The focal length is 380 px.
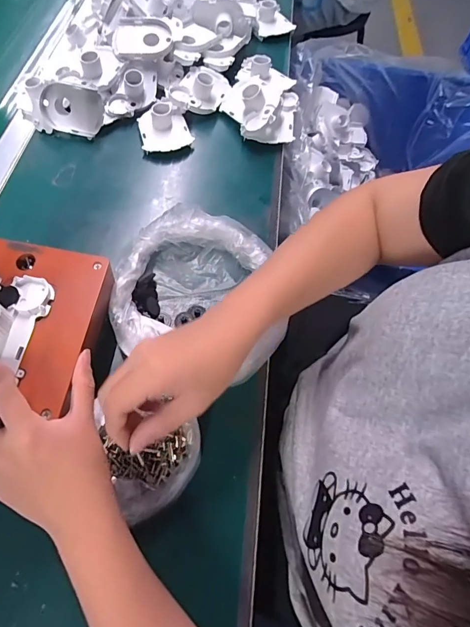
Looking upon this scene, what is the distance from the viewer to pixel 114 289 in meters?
0.364

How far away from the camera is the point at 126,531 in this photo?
280 mm

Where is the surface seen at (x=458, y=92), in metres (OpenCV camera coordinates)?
(0.436, -0.459, 0.815)

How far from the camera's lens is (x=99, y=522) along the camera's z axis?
0.268 m

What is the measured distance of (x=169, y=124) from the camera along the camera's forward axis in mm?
489

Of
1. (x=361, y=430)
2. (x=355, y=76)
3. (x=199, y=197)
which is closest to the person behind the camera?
(x=361, y=430)

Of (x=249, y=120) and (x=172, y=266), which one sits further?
(x=249, y=120)

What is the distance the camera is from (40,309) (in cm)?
30.1

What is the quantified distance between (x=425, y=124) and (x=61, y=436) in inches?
35.96

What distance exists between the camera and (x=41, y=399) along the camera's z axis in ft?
0.931

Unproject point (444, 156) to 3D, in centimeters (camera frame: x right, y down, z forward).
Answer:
(40.2, -32.8, 82.1)

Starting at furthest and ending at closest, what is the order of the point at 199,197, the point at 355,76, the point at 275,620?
the point at 355,76 > the point at 275,620 > the point at 199,197

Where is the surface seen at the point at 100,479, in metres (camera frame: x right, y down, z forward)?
(-0.100, 0.113, 0.277)

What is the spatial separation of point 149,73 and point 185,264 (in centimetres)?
30.5

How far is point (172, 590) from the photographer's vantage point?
11.97 inches

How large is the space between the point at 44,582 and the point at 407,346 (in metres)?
0.321

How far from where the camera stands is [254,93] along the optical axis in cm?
47.4

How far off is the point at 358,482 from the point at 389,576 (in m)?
0.051

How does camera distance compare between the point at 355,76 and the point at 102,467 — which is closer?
the point at 102,467

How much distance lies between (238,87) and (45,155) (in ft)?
0.942

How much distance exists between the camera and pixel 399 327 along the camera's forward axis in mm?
298

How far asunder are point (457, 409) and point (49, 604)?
0.318 meters

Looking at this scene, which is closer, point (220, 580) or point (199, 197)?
point (220, 580)
